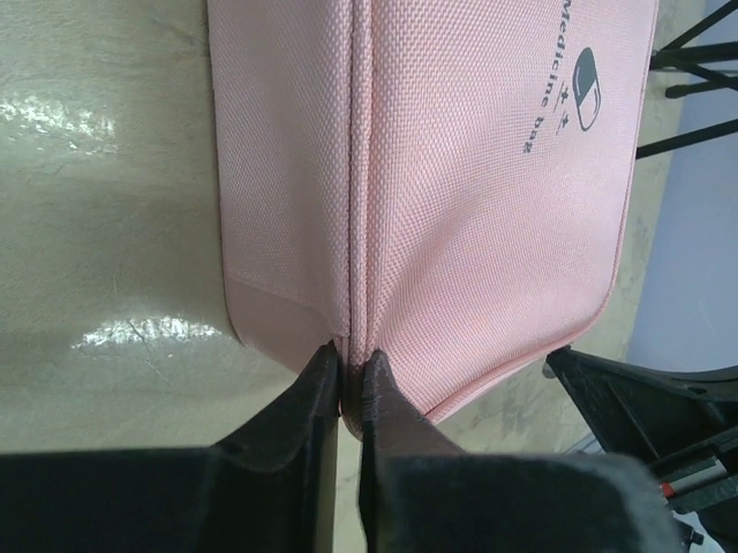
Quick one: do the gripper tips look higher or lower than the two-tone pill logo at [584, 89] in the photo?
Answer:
lower
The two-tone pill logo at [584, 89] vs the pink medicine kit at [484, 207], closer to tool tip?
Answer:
pink medicine kit
